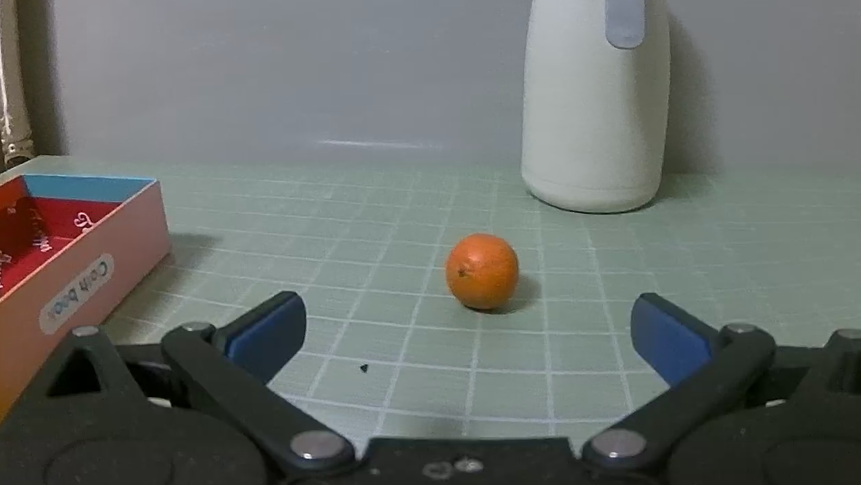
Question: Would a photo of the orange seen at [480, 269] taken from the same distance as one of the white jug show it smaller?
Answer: yes

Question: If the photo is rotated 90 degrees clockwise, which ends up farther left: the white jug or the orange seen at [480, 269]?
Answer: the orange

